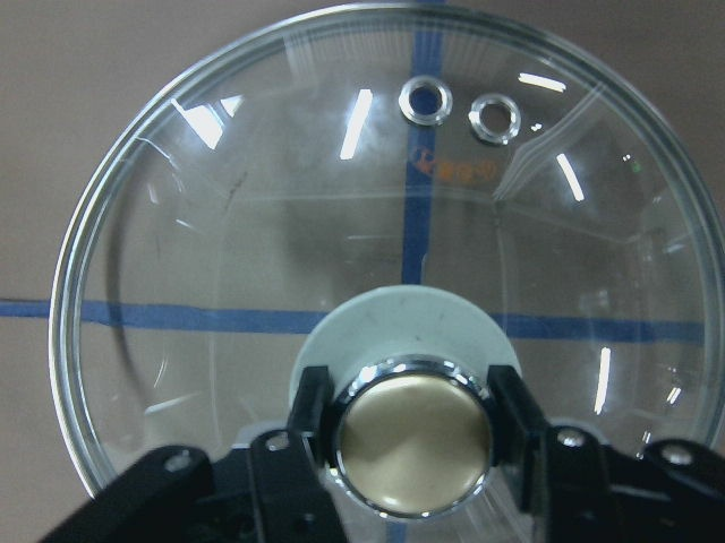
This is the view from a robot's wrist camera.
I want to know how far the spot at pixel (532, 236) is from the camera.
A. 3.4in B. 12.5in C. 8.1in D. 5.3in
C. 8.1in

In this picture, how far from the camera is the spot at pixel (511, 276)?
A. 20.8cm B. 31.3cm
A. 20.8cm

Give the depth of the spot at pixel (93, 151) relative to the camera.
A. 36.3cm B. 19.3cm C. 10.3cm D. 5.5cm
B. 19.3cm

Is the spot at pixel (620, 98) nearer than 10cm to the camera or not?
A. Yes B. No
B. No

